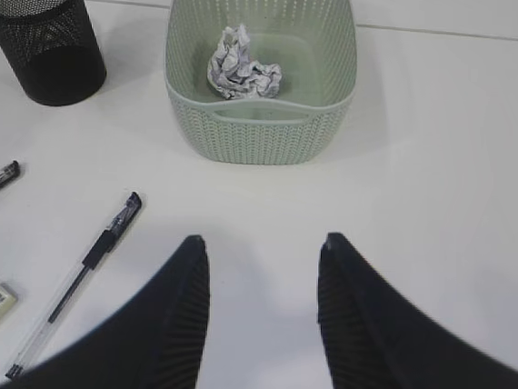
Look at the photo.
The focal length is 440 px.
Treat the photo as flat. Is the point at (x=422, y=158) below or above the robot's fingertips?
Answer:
The point at (x=422, y=158) appears above the robot's fingertips in the photo.
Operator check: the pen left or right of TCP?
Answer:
To grasp the pen, the jaws have to slide left.
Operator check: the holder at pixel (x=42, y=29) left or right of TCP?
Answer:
To grasp the holder, the jaws have to slide left.
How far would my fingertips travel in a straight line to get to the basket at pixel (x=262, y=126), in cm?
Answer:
Measured from the fingertips, the basket is 21.6 cm away.
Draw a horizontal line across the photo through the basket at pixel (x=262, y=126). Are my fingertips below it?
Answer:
Yes.
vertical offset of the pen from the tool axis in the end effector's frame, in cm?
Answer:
In the eye-in-hand camera, the up/down gap between the gripper's aim and the pen is 14.9 cm down.
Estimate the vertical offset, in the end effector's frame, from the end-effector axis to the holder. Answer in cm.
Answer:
The end-effector-frame vertical offset from the gripper line to the holder comes out to 1.4 cm up.
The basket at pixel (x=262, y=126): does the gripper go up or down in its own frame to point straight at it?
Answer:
In the gripper frame, the vertical direction toward the basket at pixel (x=262, y=126) is down.
